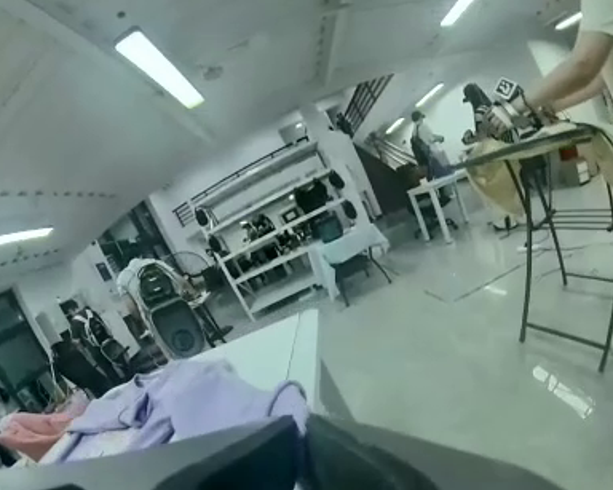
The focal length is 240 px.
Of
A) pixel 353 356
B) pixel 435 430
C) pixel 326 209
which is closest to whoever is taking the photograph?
pixel 435 430

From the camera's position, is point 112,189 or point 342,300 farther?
point 112,189

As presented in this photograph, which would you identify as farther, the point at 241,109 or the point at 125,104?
the point at 241,109

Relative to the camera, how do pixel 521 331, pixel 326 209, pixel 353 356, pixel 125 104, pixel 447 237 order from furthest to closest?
1. pixel 326 209
2. pixel 447 237
3. pixel 125 104
4. pixel 353 356
5. pixel 521 331

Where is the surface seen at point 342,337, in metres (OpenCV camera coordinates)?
(0.298, 0.743, 1.839)

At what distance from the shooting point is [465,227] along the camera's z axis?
307.9 centimetres

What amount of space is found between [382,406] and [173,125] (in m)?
3.636

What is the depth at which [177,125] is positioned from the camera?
9.400 ft

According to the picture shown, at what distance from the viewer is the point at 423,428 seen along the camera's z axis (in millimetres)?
776

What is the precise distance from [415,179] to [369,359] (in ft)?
9.310

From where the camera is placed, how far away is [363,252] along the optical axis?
2501mm

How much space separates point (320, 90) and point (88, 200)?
3.808 metres

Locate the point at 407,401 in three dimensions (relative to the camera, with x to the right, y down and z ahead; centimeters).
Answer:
(50.8, 73.9, 95.9)

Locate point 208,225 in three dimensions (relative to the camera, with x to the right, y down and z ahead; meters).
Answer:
(-1.358, -0.299, 3.264)

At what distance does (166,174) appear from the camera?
3.798 m

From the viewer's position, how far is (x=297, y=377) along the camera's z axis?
278 mm

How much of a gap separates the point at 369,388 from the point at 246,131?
4.032 meters

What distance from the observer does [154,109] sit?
2.334 meters

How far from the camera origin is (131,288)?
154.9 centimetres

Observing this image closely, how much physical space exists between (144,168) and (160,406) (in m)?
3.938

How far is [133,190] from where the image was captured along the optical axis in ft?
11.672

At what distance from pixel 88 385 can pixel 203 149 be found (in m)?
3.611

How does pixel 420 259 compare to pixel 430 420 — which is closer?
pixel 430 420
